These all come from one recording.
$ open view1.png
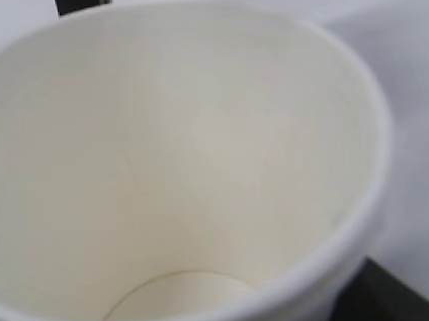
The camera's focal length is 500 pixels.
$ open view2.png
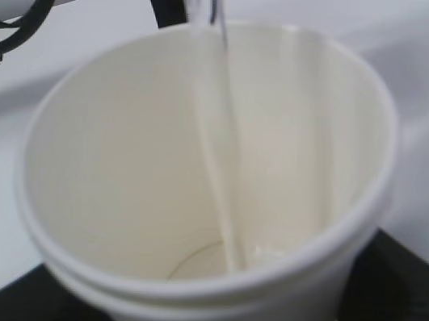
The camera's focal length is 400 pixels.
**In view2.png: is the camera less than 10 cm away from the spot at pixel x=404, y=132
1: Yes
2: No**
2

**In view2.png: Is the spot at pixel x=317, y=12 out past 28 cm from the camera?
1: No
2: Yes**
2

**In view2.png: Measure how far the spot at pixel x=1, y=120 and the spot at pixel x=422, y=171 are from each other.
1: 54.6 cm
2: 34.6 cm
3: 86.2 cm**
2

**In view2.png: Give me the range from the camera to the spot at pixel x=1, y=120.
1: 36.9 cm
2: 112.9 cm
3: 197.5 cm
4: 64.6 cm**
1

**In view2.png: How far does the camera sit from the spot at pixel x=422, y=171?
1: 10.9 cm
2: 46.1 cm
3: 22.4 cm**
3

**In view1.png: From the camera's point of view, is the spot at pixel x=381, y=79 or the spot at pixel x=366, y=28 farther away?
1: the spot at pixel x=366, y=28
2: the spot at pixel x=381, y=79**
1

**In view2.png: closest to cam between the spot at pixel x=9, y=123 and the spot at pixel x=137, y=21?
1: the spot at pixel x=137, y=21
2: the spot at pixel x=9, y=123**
2

